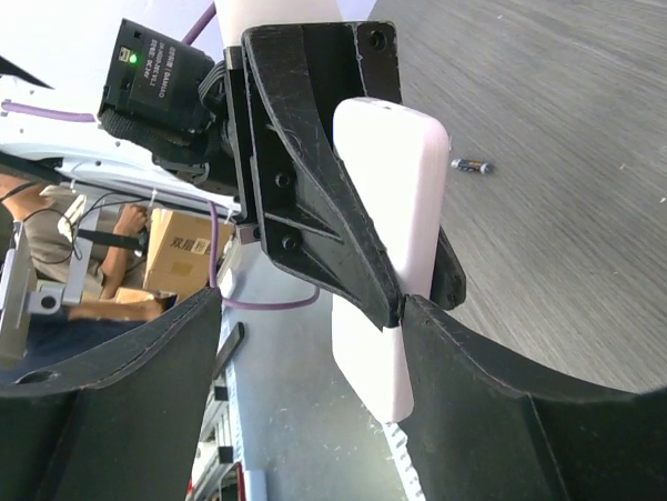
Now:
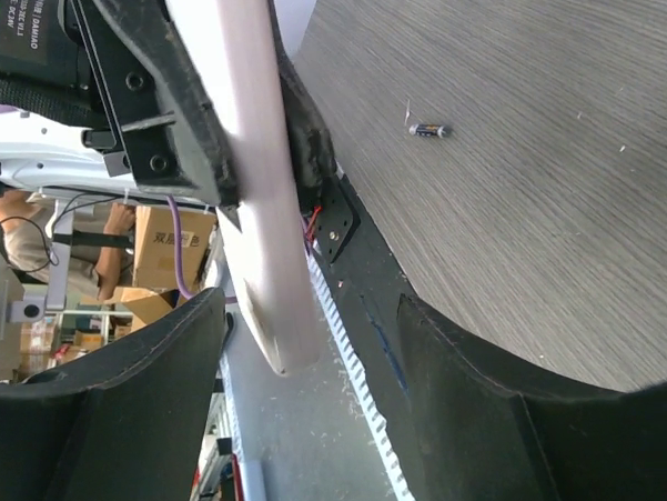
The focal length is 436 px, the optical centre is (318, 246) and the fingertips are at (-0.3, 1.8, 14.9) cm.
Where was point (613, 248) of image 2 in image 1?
[649, 289]
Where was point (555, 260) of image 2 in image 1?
[591, 296]
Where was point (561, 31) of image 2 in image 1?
[608, 90]
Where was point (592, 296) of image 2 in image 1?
[627, 331]
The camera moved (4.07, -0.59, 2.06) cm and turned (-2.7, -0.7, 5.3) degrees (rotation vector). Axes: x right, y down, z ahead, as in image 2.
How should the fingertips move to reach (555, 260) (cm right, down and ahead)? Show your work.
In image 1: (591, 296)
Lens distortion: small
Without the rotation = (591, 296) rotated by (2.7, 0.7, -5.3) degrees = (600, 250)
Parallax in x = 600 - 555 = 45 px
Pixels from centre = 600 - 318 = 282 px
Depth = (focal length * move right - pixels from centre * move ahead) / parallax = (436 * 4.07 - 282 * 2.06) / 45 = (1774.52 - 580.92) / 45 = 1193.6 / 45 = 26.5 cm
Right of the camera ≈ 14.6 cm
Down from the camera ≈ 0.9 cm
From the fingertips = (right, down, depth) - fingertips = (14.6, 0.9, 26.5) - (-0.3, 1.8, 14.9) = (14.9, -0.9, 11.6) cm
Would the fingertips close on that exact spot? no
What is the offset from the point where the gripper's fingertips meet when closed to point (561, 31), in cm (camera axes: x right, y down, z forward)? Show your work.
In image 1: (608, 90)
Lens distortion: small
Without the rotation = (608, 90) rotated by (2.7, 0.7, -5.3) degrees = (604, 38)
Parallax in x = 604 - 561 = 43 px
Pixels from centre = 604 - 318 = 286 px
Depth = (focal length * move right - pixels from centre * move ahead) / parallax = (436 * 4.07 - 286 * 2.06) / 43 = (1774.52 - 589.16) / 43 = 1185.36 / 43 = 27.6 cm
Right of the camera ≈ 15.6 cm
Down from the camera ≈ -13.8 cm
From the fingertips = (right, down, depth) - fingertips = (15.6, -13.8, 27.6) - (-0.3, 1.8, 14.9) = (15.9, -15.6, 12.7) cm
Would the fingertips close on that exact spot? no
